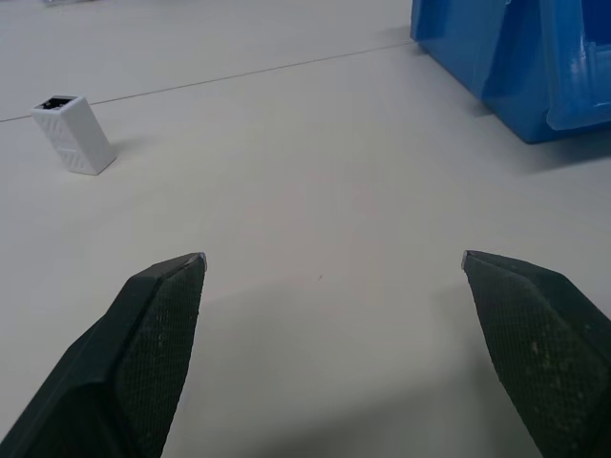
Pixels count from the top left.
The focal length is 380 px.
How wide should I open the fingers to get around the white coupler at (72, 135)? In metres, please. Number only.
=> 0.025
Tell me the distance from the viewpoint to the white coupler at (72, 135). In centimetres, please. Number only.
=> 18.0
